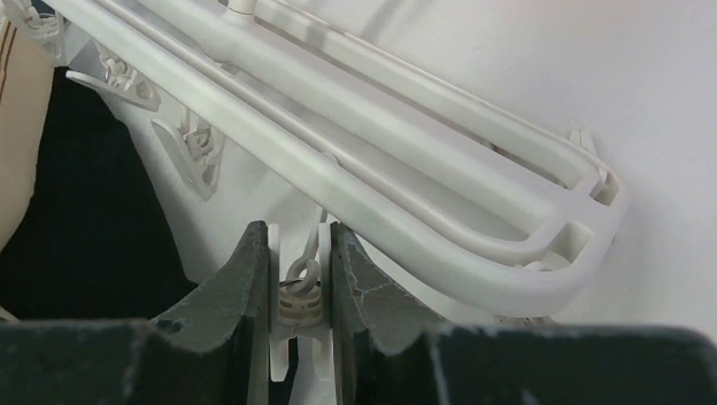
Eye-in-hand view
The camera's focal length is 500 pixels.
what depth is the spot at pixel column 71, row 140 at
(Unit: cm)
The camera is 29.2 centimeters from the spot at pixel column 71, row 140.
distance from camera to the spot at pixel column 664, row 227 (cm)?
Approximately 23.4 centimeters.
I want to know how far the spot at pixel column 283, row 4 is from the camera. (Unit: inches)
Its depth is about 10.8 inches.
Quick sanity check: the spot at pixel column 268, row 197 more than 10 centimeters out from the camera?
yes
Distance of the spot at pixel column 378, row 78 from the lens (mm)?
Its depth is about 261 millimeters.
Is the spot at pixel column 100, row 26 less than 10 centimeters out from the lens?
no
